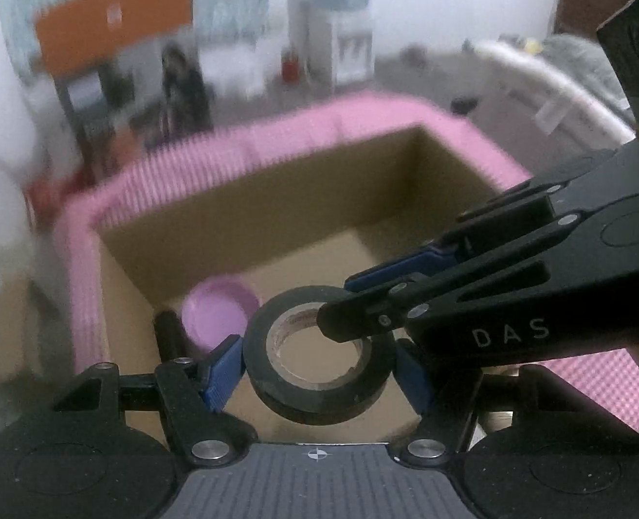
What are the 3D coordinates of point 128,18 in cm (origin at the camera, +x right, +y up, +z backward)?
(-49.0, 61.9, -69.0)

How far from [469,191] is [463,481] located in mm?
276

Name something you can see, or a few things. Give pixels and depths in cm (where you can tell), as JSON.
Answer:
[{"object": "orange chair", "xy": [114, 30], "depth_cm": 69.2}, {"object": "black tape roll", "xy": [318, 378]}, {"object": "pink lid", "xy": [221, 313], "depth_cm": 30.5}, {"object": "bed", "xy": [561, 84], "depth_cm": 49.7}, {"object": "pink checked tablecloth", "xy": [610, 376], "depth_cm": 25.3}, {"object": "open cardboard box", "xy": [318, 191], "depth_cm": 32.2}]

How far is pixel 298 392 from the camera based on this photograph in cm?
13.0

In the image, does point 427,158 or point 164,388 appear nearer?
point 164,388

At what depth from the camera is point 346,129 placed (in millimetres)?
480

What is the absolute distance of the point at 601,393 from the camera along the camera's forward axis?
24.5 centimetres

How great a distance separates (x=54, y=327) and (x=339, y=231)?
2.891 feet

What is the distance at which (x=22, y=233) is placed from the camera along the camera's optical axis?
1015mm

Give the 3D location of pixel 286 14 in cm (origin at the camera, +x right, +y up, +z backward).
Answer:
(-15.3, 114.0, -142.3)

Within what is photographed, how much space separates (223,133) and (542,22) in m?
2.81

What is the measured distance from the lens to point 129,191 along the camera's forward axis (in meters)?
0.40

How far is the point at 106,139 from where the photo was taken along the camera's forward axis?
0.90m

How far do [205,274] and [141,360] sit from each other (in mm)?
112

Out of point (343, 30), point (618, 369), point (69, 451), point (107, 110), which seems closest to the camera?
point (69, 451)

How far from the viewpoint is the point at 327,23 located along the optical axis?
1.36 m

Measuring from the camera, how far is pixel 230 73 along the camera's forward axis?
1.50 meters

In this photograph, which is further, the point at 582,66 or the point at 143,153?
the point at 143,153
